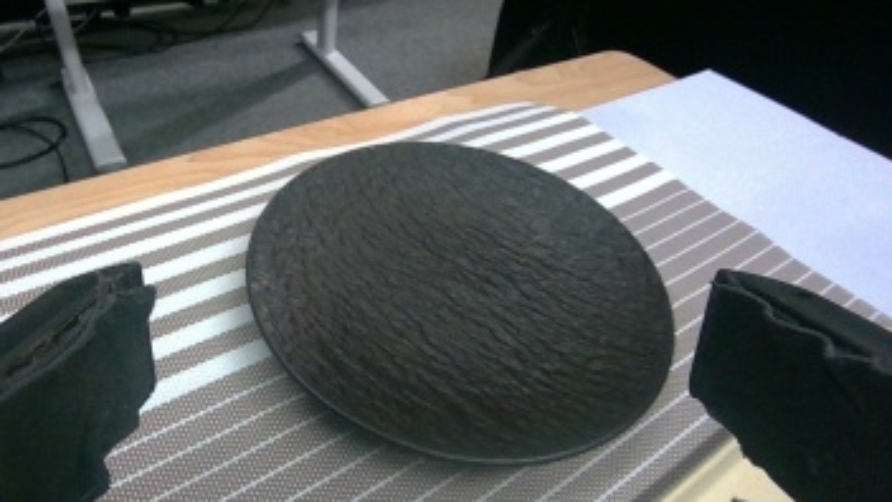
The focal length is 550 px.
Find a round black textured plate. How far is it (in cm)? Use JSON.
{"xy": [457, 290], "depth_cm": 28.0}
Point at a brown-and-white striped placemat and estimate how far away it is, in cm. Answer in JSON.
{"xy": [257, 485], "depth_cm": 21.0}
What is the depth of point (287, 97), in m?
1.591
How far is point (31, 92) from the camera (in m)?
1.501
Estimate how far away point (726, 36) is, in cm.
108.5
